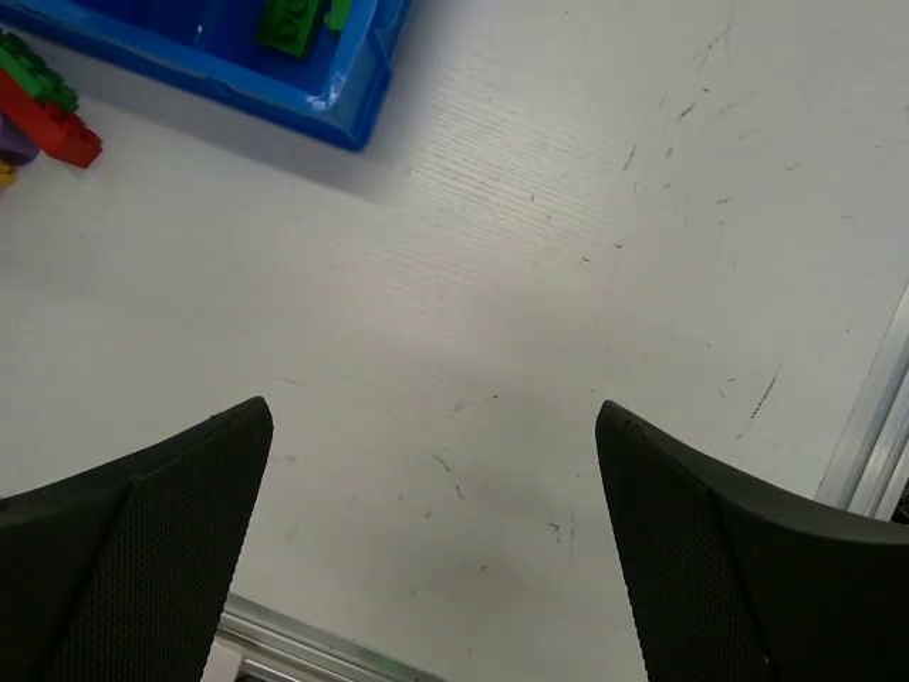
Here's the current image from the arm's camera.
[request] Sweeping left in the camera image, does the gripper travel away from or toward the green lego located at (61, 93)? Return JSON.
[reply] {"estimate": "toward"}
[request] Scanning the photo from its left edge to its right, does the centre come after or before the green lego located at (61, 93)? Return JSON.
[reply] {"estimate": "after"}
